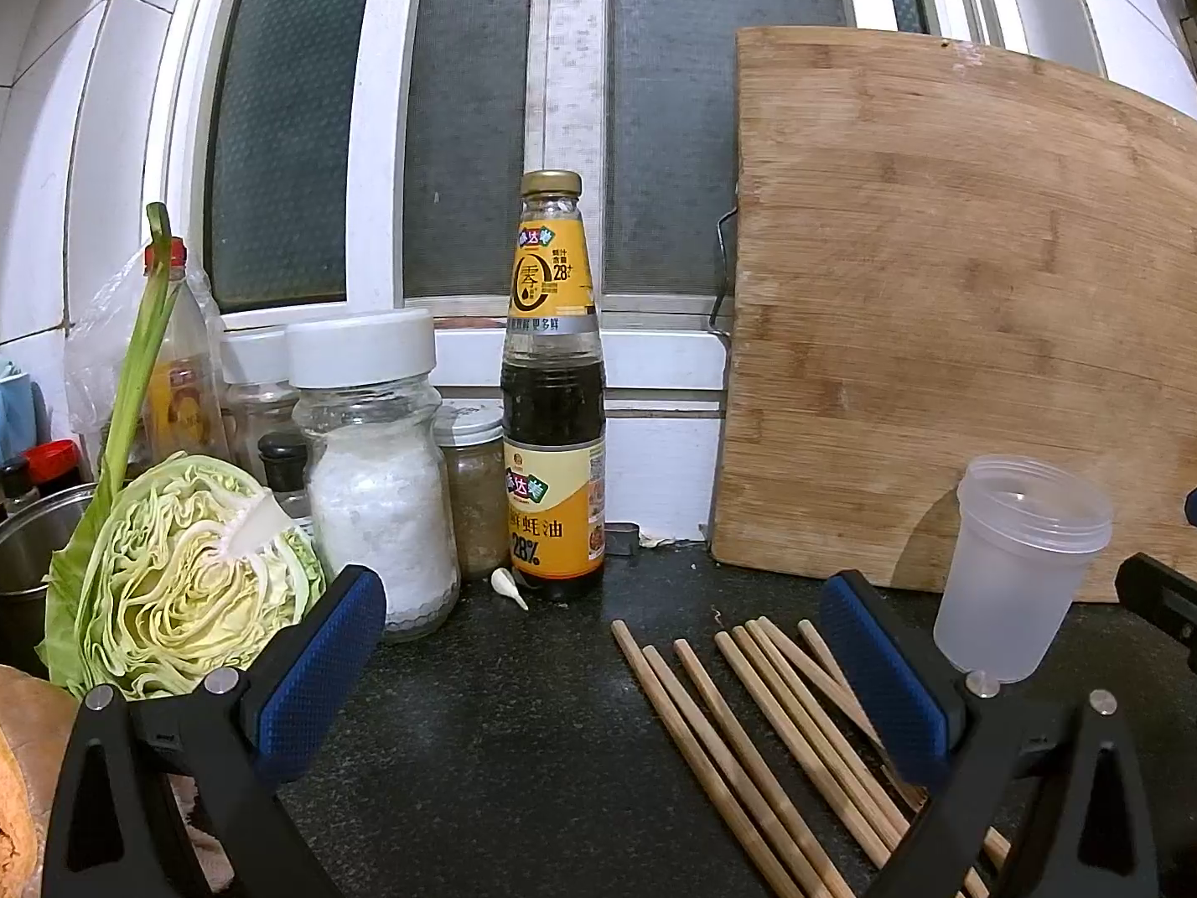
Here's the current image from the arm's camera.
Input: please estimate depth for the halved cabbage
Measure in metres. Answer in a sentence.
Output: The camera is 0.173 m from the halved cabbage.
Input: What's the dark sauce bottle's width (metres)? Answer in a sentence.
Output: It's about 0.056 m across.
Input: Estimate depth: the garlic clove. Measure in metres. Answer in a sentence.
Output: I'd say 0.301 m.
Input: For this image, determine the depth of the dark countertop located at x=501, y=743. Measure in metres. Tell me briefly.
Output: Depth: 0.191 m.
